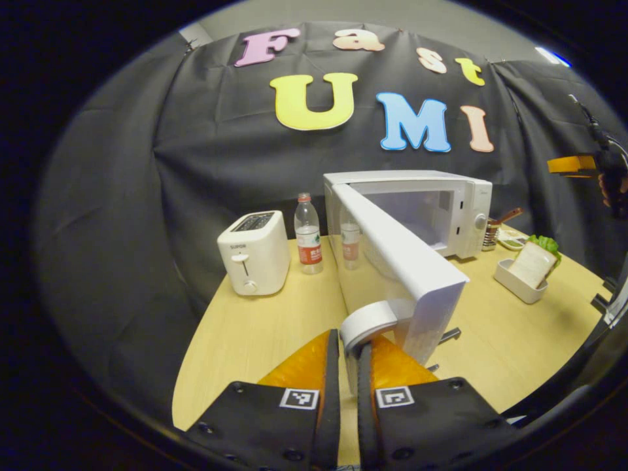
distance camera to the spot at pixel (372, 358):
3.8 in.
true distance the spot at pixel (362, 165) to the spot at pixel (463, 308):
26.1 in.
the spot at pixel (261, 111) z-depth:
24.9 in.
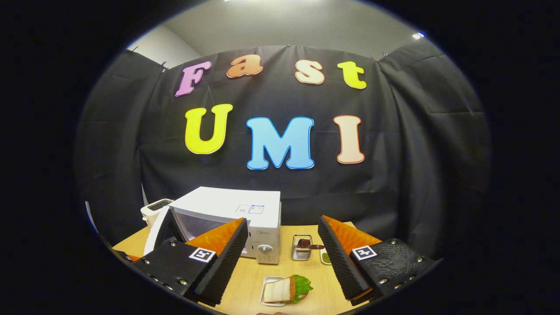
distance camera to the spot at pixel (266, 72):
26.2 in.
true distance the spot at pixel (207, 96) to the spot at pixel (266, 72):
15.0 in.
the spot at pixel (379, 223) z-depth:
24.6 in.
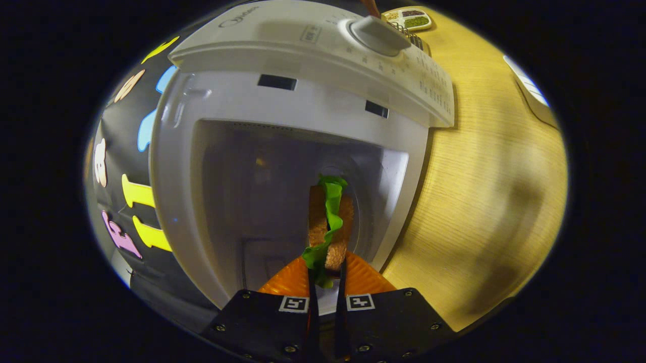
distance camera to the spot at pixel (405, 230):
7.3 in.
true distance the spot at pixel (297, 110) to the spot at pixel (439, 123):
5.1 in.
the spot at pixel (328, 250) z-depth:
4.5 in.
